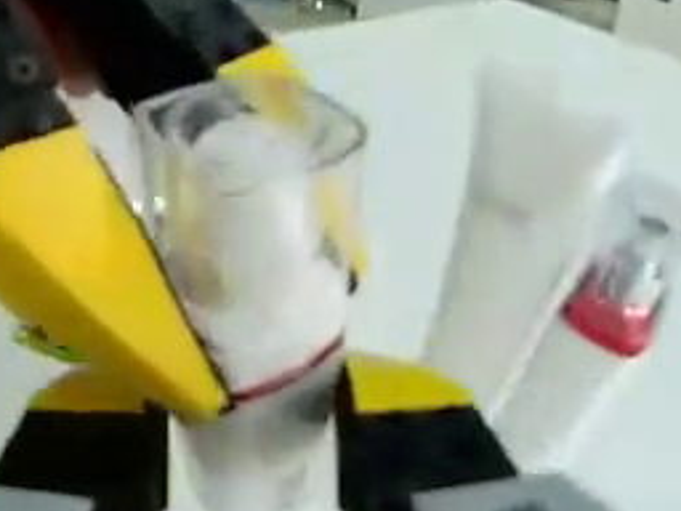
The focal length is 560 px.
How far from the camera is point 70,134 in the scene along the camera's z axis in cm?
7.4

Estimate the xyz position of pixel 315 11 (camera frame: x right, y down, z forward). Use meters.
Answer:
(-0.141, -1.545, 3.322)

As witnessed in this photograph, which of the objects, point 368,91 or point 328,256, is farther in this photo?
point 368,91

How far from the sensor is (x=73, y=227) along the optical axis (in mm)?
71

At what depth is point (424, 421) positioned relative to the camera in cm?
9.4

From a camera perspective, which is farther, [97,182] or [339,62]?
[339,62]

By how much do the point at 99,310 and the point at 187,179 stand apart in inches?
0.86

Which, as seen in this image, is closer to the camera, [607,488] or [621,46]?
[607,488]

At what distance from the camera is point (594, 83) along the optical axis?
0.74m

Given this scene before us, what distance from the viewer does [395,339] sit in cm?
33.9

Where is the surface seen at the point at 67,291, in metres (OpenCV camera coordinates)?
(-0.036, 0.006, 0.069)

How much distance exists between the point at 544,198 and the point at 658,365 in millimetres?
223

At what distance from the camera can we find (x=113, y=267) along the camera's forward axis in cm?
7.3

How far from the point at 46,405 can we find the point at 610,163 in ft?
0.58

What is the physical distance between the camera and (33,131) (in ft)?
0.23

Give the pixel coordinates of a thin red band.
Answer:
(291, 376)

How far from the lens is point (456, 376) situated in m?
0.25

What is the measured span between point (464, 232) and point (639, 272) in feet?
0.25
